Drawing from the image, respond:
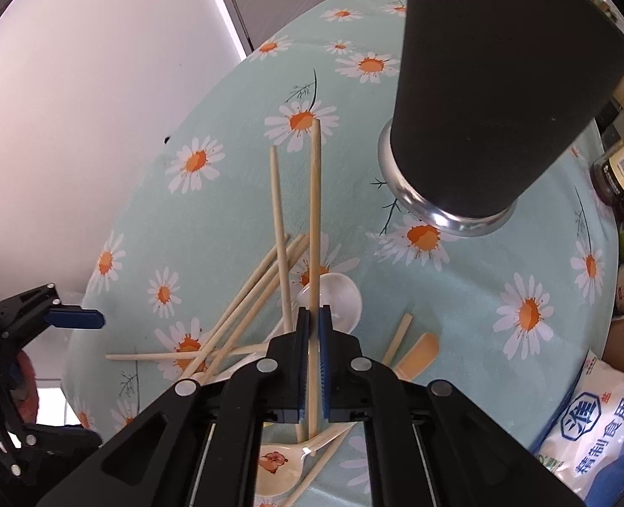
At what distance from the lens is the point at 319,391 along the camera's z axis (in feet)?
0.478

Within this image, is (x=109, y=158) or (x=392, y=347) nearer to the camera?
(x=392, y=347)

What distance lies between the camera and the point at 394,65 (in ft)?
0.681

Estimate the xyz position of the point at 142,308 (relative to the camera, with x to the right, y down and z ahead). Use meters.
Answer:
(-0.137, 0.045, 0.176)

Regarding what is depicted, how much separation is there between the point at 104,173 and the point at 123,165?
12.5 cm

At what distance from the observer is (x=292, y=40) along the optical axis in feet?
0.796

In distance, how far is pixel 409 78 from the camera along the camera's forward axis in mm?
101

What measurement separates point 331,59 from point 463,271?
0.244 meters

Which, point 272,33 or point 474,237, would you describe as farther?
point 272,33

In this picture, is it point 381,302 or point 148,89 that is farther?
point 148,89

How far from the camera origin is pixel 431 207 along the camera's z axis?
0.157 m

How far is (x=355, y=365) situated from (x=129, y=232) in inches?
8.92

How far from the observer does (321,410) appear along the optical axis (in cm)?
14.0

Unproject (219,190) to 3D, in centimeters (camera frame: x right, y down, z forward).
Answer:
(-7.3, -5.0, 19.2)

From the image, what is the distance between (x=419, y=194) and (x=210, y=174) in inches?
6.37

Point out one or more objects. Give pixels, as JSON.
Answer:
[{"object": "salt bag", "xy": [602, 431]}]

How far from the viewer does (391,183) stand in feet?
0.558

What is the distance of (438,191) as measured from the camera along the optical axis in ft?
0.465
